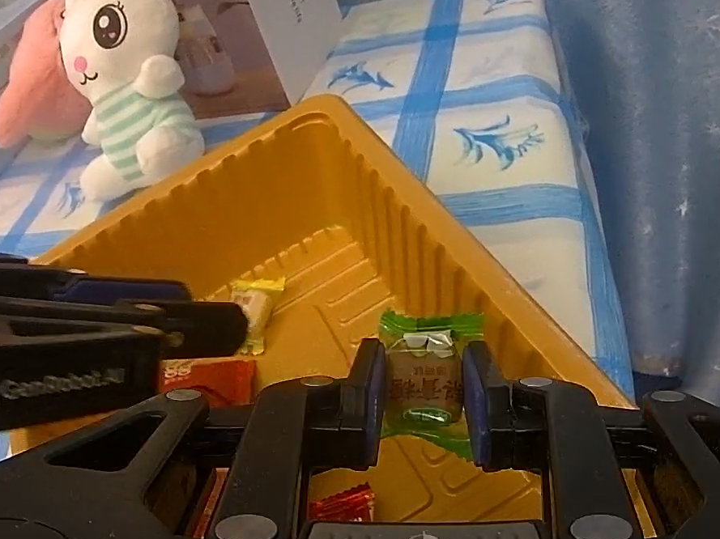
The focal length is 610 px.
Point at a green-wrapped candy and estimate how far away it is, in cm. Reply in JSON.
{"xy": [425, 379], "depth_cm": 13.7}
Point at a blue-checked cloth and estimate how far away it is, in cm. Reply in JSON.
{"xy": [490, 104], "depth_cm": 40.5}
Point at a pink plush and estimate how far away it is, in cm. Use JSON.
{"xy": [28, 88], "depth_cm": 47.0}
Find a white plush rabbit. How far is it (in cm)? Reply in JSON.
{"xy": [125, 56], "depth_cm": 36.4}
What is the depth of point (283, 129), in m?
0.319
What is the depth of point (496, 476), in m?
0.222
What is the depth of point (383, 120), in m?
0.422
